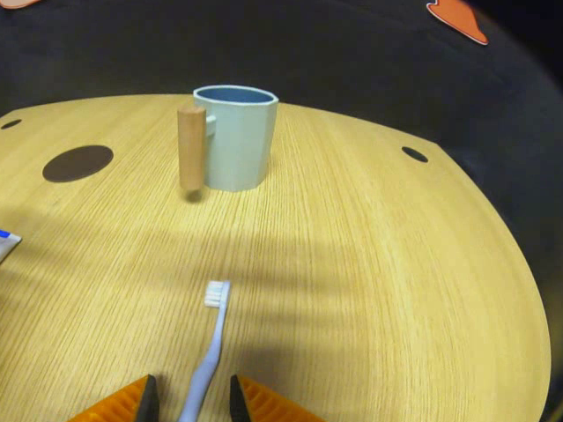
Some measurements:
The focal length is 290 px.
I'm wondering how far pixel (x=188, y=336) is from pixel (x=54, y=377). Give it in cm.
roughly 9.5cm
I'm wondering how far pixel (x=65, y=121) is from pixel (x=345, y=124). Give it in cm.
roughly 54.2cm
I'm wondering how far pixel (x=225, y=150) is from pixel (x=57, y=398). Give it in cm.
roughly 25.5cm
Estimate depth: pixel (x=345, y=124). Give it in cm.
roughly 53.7cm
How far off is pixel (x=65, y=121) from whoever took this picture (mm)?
roughly 404mm
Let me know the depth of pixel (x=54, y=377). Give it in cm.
roughly 9.8cm
